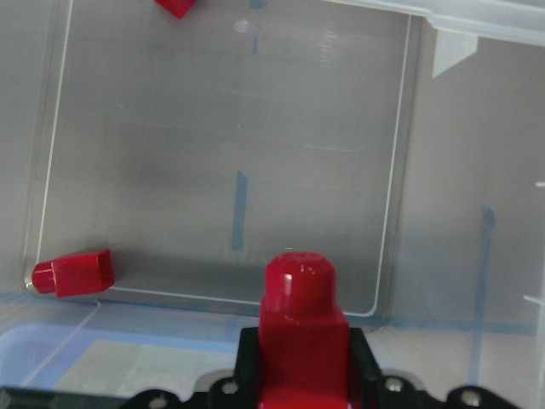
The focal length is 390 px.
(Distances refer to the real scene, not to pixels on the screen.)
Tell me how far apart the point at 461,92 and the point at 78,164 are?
0.361 meters

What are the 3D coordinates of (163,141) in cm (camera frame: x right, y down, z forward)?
(-10.1, -5.6, 35.4)

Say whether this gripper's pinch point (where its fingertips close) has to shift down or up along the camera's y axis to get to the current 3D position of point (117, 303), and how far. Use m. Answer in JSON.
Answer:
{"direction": "down", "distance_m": 0.031}

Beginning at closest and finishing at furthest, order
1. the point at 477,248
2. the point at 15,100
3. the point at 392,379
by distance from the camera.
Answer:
the point at 392,379
the point at 15,100
the point at 477,248

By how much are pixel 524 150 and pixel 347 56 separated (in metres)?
0.196

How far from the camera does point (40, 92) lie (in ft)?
1.131

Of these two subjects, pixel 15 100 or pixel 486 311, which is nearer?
pixel 15 100

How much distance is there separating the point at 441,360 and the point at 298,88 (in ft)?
0.963

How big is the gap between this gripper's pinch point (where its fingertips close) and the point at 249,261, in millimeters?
204

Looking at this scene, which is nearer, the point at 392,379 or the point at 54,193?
the point at 392,379

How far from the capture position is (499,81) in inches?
14.99

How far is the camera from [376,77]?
1.216 feet

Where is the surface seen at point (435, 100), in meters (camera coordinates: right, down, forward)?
(0.152, -0.099, 0.375)

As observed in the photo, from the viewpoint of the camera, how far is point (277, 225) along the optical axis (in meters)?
0.363

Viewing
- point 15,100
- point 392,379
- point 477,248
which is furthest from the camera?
point 477,248

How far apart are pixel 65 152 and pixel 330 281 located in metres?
0.296

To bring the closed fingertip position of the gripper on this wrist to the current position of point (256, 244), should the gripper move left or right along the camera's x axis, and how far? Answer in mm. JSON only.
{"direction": "left", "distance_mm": 30}

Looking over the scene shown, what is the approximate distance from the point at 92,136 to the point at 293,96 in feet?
0.603

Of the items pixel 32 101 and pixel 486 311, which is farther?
pixel 486 311

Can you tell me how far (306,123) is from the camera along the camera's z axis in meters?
0.365

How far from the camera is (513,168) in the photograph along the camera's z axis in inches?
15.07

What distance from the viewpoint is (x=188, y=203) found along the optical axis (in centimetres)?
35.6

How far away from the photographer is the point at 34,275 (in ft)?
1.041

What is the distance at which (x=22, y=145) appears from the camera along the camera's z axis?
0.344 metres

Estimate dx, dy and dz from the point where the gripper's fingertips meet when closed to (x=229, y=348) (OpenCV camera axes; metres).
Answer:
(-0.050, 0.058, 0.158)

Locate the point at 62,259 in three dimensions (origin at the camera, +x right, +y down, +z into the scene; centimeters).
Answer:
(-17.1, 4.4, 31.4)

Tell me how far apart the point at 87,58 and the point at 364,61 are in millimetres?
251
